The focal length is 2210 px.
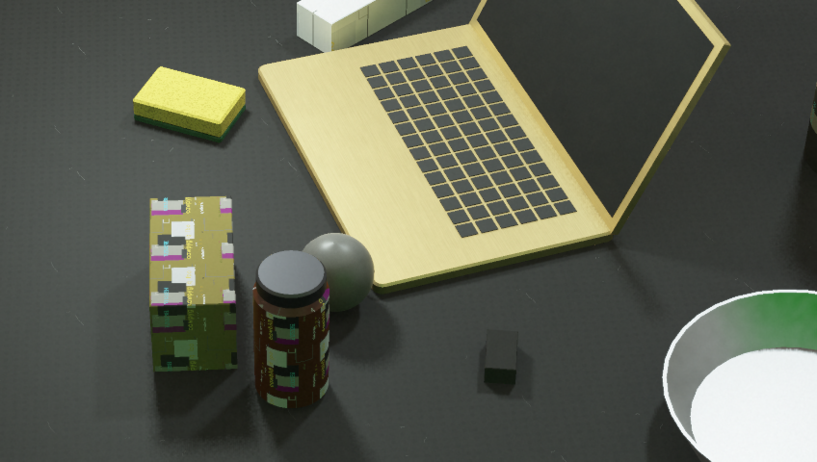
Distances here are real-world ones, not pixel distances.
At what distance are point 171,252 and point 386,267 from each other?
197mm

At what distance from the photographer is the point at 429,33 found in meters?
2.172

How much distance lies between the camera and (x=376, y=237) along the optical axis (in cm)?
193.8

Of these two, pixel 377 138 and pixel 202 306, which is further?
pixel 377 138

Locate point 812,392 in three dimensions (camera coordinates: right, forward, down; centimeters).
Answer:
(33.3, 182.0, 13.3)

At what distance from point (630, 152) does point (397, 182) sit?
0.213 meters

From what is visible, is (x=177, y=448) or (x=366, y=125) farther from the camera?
(x=366, y=125)

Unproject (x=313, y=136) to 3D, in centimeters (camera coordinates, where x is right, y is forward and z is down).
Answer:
(-8.8, 204.3, -8.8)

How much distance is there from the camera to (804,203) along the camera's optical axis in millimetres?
2010

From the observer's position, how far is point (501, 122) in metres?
2.066

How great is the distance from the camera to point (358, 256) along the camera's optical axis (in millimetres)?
1847

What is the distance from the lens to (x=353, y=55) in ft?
7.022

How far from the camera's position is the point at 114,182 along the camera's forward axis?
2003 mm

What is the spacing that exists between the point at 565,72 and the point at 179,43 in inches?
15.41

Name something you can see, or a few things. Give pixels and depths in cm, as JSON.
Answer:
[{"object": "laptop", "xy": [496, 129], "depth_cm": 205.9}, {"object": "sponge", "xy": [189, 104], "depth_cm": 205.2}]

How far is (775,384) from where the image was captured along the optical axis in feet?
5.989

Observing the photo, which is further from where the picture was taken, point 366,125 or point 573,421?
point 366,125

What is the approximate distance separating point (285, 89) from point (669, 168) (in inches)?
14.53
